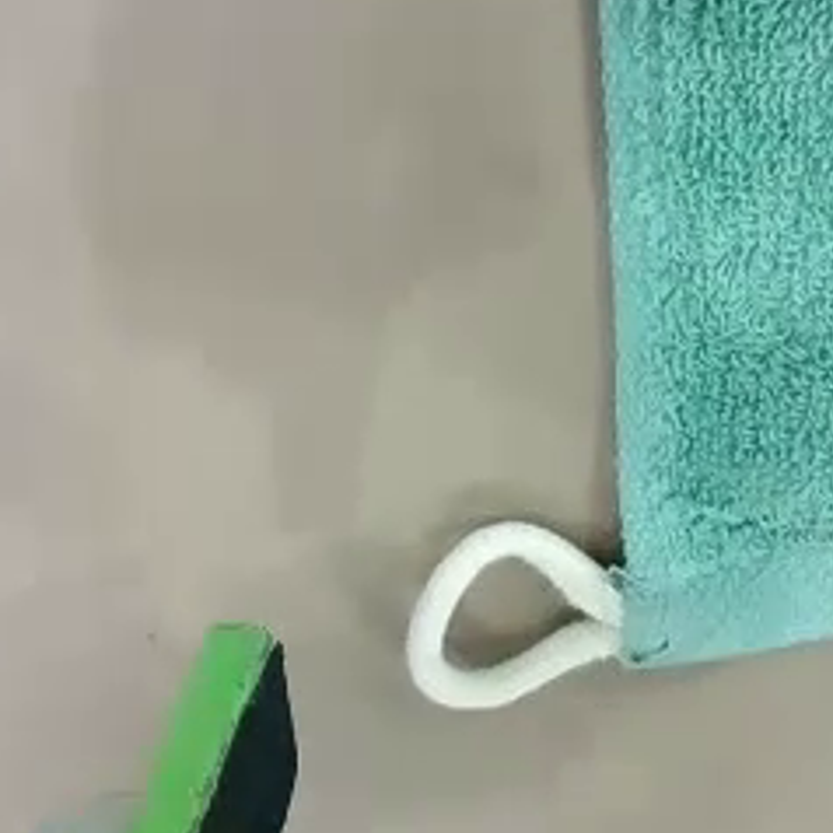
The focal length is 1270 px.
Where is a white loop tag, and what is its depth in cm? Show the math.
Position in the image: (589, 642)
Edges: (406, 654), (599, 570)
Size in pixels = √((599 − 406)² + (654 − 570)²) = 210 px
Actual size ≈ 2.9 cm
Distance from the camera = focal length × actual size ÷ size in pixels = 1270 × 2.9 ÷ 210 = 17.5 cm
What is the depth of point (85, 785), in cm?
17.7
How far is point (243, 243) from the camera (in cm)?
14.7
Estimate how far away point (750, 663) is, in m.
0.182
